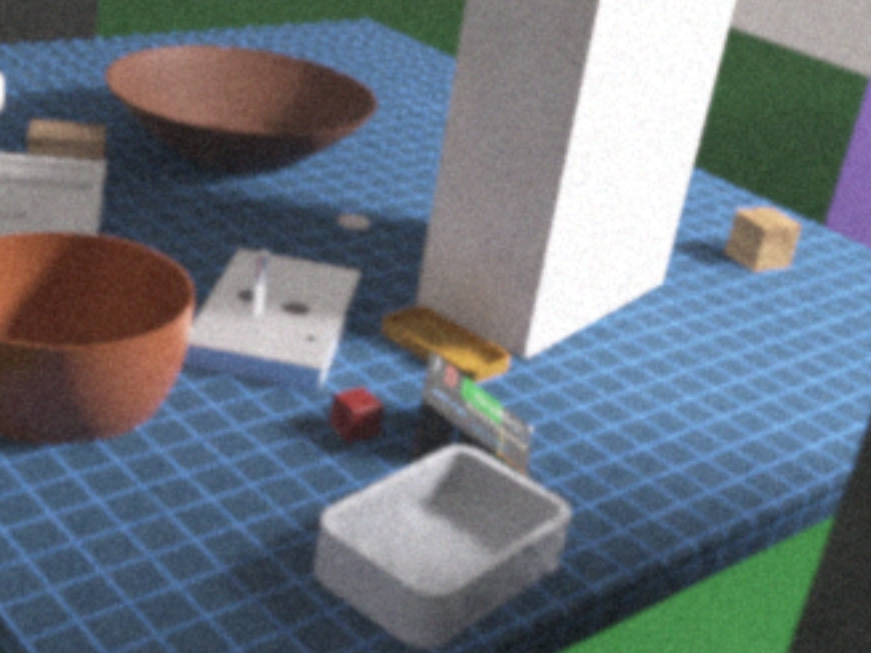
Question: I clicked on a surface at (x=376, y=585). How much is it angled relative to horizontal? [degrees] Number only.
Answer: 89

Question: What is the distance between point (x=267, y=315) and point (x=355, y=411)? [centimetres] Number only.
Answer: 12

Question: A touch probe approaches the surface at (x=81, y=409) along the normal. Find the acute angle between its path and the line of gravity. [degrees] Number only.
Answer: 77

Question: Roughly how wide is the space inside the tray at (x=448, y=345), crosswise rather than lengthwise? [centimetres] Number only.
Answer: 4

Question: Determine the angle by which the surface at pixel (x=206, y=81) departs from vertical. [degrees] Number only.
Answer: 48

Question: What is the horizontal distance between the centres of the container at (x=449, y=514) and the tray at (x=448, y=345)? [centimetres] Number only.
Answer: 22

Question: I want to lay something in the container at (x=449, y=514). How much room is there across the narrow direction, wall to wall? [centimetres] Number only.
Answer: 7

